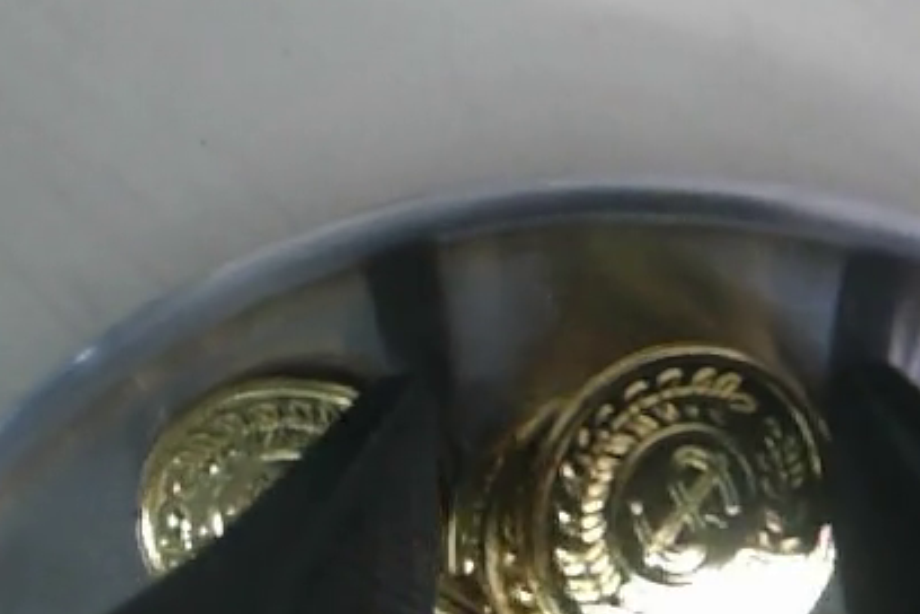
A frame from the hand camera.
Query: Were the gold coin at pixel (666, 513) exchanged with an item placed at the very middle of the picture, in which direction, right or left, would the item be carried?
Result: Right
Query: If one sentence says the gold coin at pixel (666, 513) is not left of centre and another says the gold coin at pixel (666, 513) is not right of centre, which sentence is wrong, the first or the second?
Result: The second
